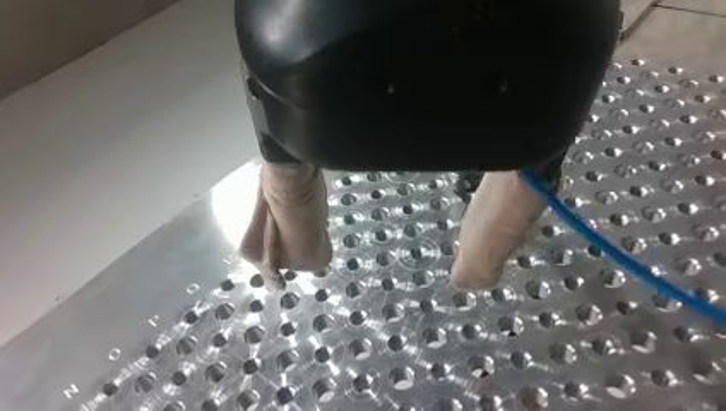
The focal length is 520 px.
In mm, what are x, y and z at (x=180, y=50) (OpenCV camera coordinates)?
(-724, -659, 2009)

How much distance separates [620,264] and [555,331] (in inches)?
1.56

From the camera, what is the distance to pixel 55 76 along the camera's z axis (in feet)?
6.704

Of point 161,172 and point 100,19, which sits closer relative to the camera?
point 161,172

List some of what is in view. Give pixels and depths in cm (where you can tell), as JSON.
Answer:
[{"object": "blue cable", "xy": [600, 245]}, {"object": "desk", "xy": [368, 341], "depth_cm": 19.9}]

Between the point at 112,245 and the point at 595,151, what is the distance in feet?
4.223

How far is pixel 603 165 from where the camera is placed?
0.799 feet

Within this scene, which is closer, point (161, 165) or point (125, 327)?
point (125, 327)

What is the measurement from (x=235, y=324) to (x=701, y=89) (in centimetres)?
25.8

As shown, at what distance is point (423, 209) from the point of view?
0.799 ft

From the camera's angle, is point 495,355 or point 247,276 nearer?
point 495,355

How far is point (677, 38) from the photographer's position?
30.6 cm

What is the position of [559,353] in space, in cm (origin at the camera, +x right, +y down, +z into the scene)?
(6.7, 4.6, 18.3)

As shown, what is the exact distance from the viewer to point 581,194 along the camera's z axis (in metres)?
0.233

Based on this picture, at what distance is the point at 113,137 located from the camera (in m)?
1.645

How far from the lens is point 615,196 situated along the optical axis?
229 mm

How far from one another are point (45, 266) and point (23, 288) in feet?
0.232

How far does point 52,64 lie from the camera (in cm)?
208.7
